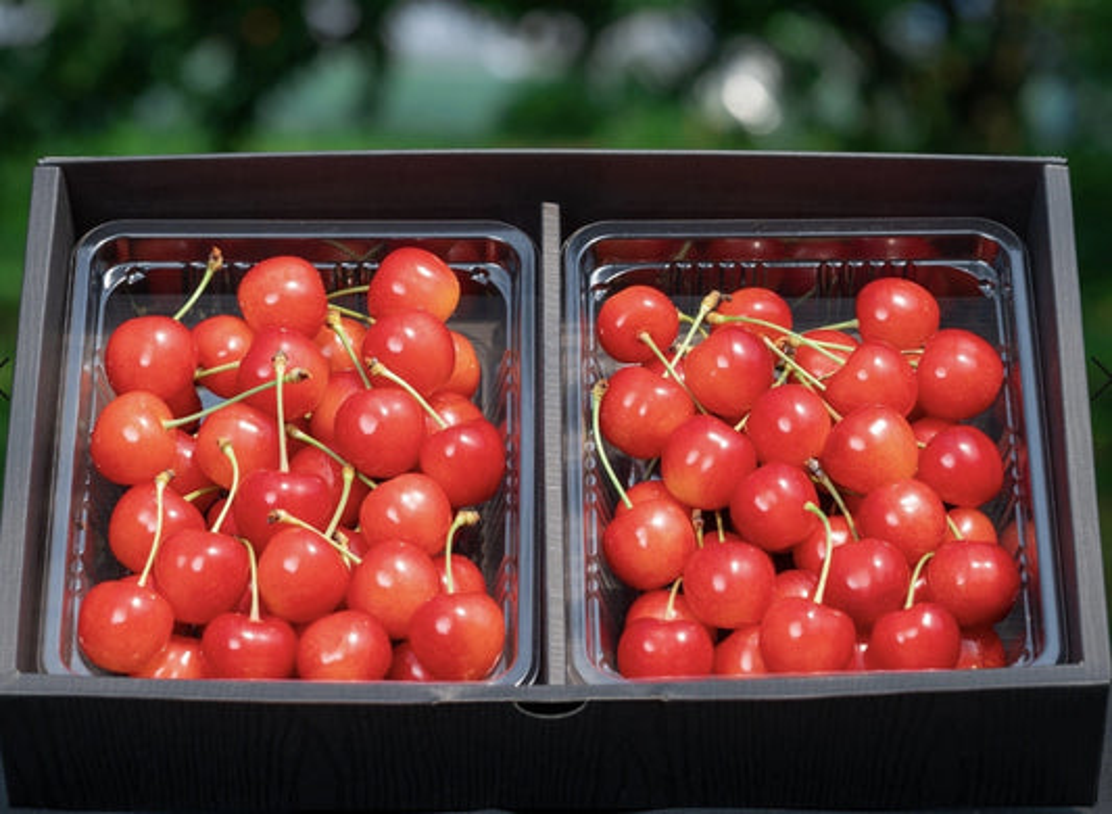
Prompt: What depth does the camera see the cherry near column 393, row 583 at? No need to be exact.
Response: 55 cm

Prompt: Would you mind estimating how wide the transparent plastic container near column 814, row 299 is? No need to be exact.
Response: 13 cm

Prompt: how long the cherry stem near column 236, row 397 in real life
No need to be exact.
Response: 4 cm

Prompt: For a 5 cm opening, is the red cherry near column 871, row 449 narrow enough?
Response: yes

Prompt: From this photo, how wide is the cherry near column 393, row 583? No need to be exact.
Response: 2 cm

